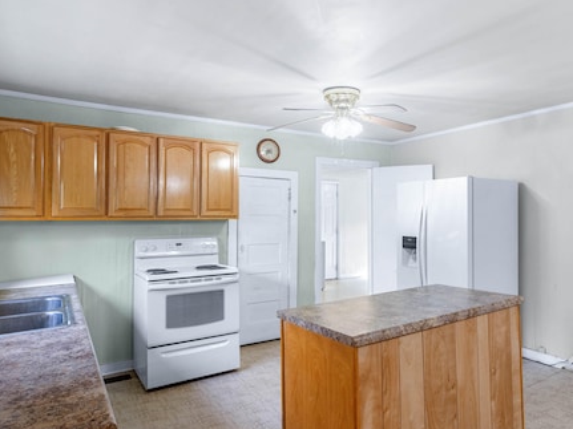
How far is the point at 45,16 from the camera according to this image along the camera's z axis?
2.32 meters

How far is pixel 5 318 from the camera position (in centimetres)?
226

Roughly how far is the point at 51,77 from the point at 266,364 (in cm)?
286

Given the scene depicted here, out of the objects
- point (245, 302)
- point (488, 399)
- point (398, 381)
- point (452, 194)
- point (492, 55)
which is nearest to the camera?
point (398, 381)

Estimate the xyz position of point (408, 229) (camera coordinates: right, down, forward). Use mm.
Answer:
(1220, 148, 3935)

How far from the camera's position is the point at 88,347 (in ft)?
5.39

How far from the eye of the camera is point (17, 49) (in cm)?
276

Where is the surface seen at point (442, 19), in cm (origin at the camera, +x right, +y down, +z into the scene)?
(80, -99, 206)

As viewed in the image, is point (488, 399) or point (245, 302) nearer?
point (488, 399)

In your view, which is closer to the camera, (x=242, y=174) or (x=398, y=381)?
(x=398, y=381)

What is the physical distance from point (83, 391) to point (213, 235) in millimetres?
3049

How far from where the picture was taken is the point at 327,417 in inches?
64.9

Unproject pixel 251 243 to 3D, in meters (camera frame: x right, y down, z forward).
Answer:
(-0.35, 0.32, 4.46)

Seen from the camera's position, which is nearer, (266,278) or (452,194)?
(452,194)

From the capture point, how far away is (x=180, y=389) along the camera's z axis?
3338mm

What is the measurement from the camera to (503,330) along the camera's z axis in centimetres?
200

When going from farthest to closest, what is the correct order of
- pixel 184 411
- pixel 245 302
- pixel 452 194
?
pixel 245 302, pixel 452 194, pixel 184 411

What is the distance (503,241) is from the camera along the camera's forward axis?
355 cm

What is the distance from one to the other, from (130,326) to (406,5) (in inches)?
135

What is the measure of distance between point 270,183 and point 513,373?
3.13 meters

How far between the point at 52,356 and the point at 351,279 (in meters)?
7.26

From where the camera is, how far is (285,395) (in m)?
1.95

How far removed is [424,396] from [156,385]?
238 cm
